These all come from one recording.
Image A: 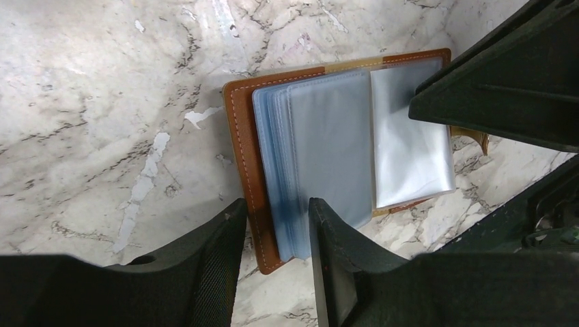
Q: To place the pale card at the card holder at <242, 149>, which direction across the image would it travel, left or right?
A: Left
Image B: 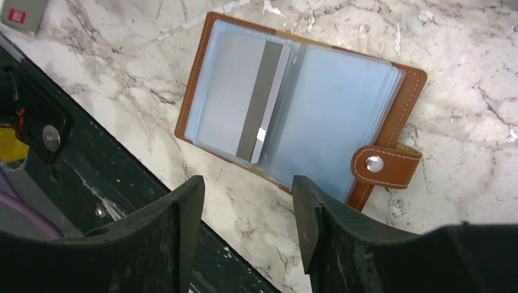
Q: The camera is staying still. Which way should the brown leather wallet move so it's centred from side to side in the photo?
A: Left
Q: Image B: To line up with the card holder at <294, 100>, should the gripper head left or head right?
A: Right
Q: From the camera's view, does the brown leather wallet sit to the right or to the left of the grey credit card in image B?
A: Right
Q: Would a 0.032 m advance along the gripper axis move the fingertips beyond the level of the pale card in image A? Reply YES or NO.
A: NO
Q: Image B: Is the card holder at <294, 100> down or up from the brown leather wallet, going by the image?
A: Up
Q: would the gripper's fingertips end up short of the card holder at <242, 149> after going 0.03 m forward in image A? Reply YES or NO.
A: NO
